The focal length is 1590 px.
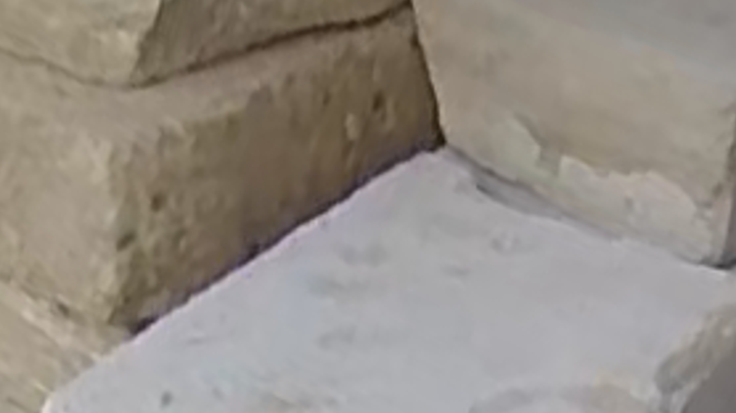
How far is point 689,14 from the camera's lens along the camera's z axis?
26.71 inches

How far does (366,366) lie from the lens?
24.88 inches

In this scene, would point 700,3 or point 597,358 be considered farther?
point 700,3

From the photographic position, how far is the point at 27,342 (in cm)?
79.1

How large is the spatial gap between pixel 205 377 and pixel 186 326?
0.033 m

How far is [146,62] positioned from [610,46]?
20.3cm

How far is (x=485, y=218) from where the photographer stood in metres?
0.717

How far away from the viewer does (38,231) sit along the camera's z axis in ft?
2.382

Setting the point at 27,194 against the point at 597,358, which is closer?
the point at 597,358

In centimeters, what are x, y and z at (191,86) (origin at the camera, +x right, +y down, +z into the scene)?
(-7.6, -5.2, 71.5)

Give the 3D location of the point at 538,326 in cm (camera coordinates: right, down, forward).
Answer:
(6.9, 4.9, 64.2)

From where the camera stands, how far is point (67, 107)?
27.44 inches

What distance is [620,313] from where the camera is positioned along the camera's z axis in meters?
0.646

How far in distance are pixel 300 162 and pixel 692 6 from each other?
19.8 centimetres

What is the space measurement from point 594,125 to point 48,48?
0.244 meters

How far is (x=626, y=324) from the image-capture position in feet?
2.099

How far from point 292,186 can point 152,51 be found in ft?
0.305

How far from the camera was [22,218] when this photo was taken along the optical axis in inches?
28.82

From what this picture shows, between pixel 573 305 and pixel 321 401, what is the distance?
11.4cm

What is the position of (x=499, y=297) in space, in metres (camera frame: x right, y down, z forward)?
(0.055, 0.038, 0.664)
